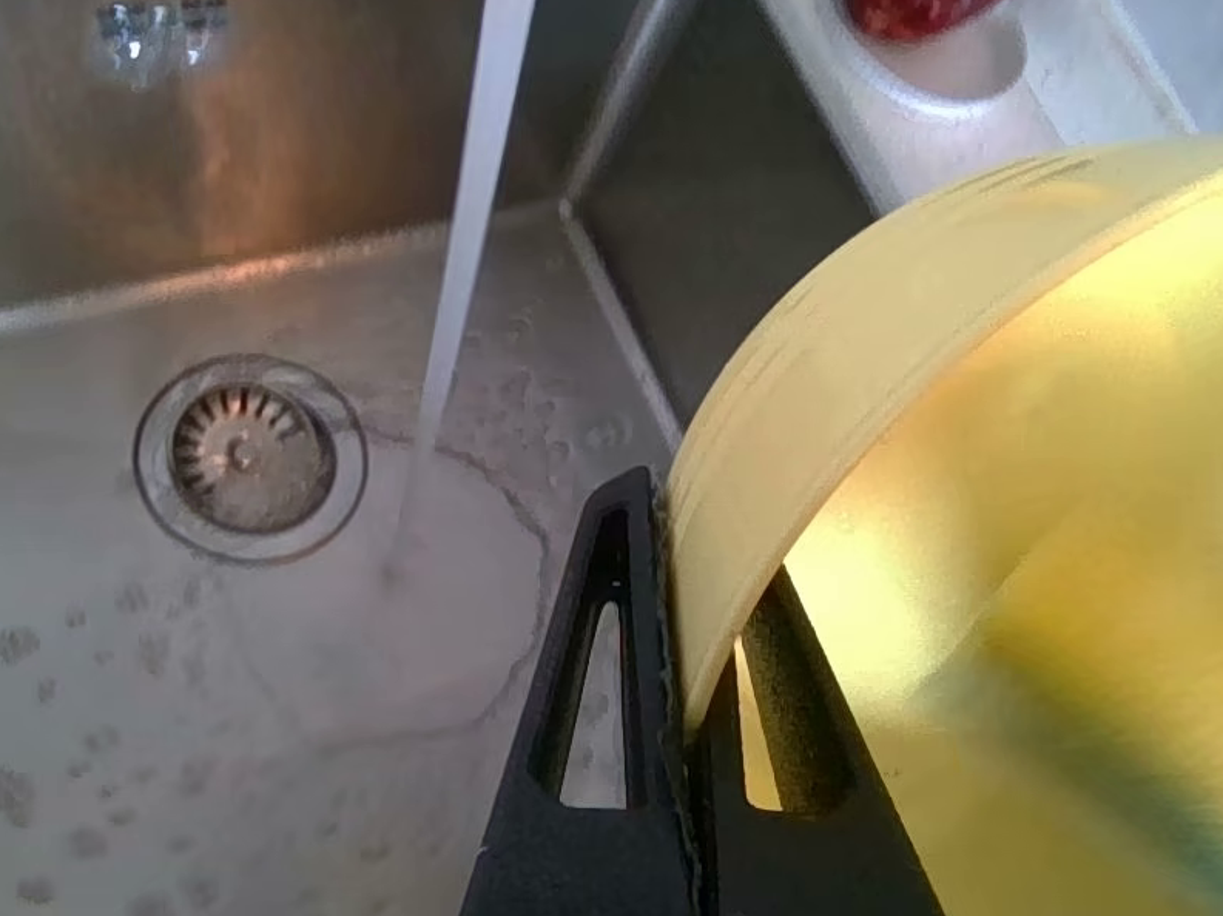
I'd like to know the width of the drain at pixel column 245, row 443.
0.119 meters.
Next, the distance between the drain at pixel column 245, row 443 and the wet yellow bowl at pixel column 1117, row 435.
0.472 meters.
